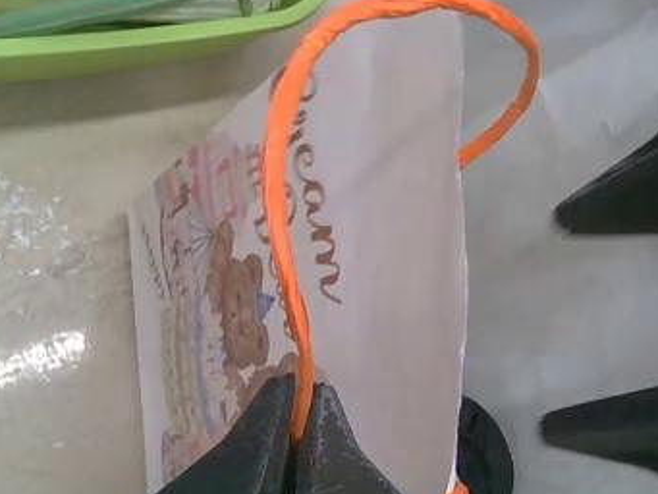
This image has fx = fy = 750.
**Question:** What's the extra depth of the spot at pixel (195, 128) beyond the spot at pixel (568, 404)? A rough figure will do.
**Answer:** 159 mm

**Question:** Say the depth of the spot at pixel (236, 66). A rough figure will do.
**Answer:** 470 mm

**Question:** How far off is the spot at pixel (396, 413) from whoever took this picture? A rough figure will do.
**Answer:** 165 mm

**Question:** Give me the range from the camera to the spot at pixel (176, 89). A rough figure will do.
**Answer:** 447 mm

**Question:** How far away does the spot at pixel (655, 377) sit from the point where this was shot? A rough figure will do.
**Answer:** 257 mm

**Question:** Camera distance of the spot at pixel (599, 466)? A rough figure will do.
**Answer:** 273 mm

